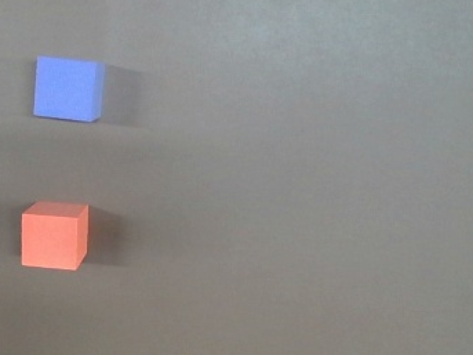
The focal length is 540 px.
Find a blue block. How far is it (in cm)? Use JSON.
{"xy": [69, 84], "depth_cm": 54.5}
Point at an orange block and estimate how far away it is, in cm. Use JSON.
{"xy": [54, 227], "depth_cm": 58.5}
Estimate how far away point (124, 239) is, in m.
0.644
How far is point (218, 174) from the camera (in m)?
0.616
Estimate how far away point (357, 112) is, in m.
0.586
